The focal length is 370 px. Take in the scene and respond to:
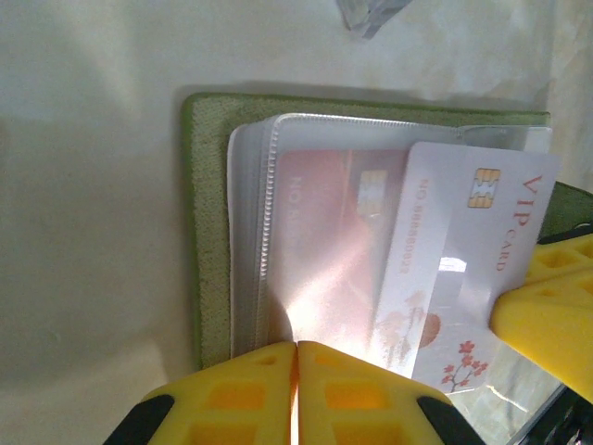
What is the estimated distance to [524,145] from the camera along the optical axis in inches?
5.45

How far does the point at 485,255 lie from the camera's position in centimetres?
11.3

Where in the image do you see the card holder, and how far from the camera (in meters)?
[208, 242], 0.076 meters

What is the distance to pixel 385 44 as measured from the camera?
9.3cm

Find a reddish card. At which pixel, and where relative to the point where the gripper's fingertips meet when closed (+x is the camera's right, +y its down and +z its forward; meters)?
(324,231), offset (0.007, -0.033, -0.007)

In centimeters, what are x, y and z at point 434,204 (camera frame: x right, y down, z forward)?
(4.0, -0.6, 10.1)

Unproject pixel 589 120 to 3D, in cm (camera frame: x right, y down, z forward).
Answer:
(15.6, -5.5, 18.8)

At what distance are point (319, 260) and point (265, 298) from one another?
16 mm

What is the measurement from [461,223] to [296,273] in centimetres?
5.4

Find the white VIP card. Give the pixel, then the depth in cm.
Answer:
(464,260), 11.1 cm

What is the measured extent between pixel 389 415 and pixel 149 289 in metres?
0.051

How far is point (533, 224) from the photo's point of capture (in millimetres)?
115

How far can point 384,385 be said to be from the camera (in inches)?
2.68

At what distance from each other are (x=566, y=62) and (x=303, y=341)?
166mm

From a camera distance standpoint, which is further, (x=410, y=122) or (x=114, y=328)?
(x=410, y=122)

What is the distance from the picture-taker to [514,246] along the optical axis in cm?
11.6

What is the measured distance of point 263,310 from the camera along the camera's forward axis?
0.279 feet

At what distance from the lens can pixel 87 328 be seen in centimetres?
6.9

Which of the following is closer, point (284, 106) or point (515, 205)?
point (284, 106)

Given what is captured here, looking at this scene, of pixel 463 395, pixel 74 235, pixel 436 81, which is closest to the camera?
pixel 74 235
